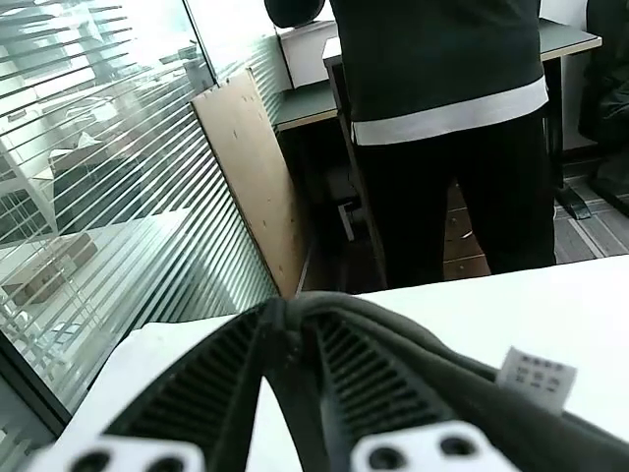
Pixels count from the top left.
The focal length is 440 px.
Relative to the camera, the surface at (24, 337) sits at a depth of 26 in.
The surface at (365, 429) lies at roughly 3 in from the camera.
The direct distance between the surface at (367, 100) and the surface at (189, 96) works out to 26 in.
The picture puts the surface at (367, 100) at a depth of 34 in.
